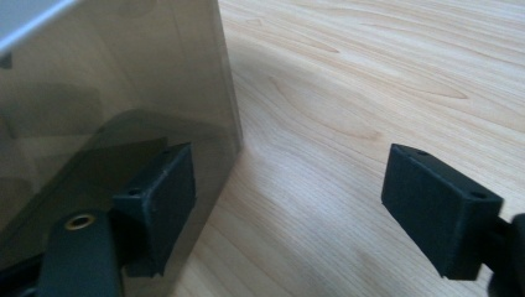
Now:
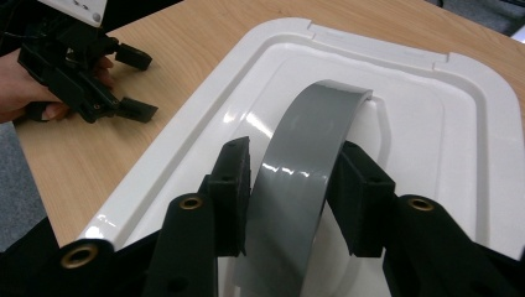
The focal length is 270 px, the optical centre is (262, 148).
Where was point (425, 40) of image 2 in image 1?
out of view
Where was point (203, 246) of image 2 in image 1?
on the gripper
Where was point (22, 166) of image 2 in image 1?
out of view
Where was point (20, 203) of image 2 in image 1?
out of view
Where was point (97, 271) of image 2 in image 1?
on the gripper
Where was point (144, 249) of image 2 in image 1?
on the gripper
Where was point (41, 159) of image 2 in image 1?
out of view
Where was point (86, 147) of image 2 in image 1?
out of view
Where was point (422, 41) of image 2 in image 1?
out of view
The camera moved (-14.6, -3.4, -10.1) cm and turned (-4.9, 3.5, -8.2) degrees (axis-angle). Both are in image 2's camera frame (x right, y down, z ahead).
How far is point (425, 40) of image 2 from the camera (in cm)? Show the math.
In image 1: out of view, so can't triangulate
Estimated depth: about 38.6 cm
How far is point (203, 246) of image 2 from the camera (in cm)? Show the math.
In image 1: it moves with the camera, so can't triangulate
Estimated depth: about 5.5 cm
